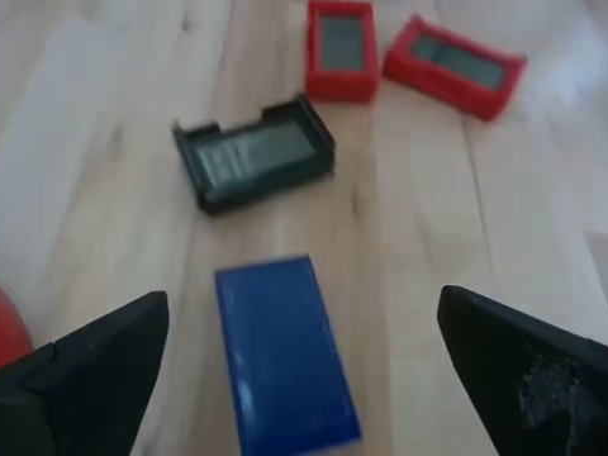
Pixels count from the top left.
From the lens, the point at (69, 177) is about 0.170 m away.
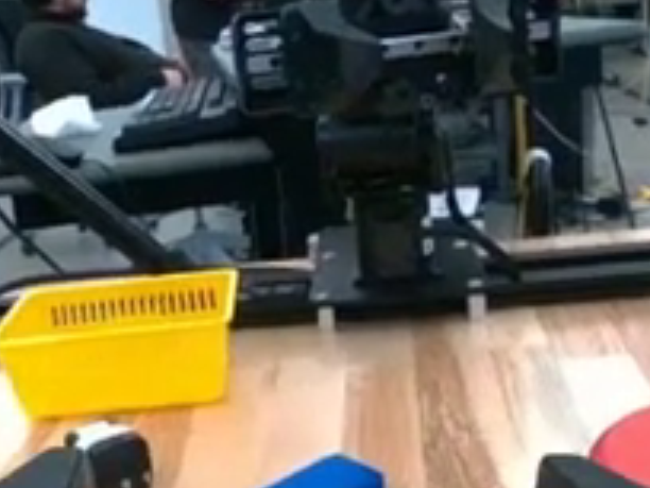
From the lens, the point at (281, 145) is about 1.158 m away.
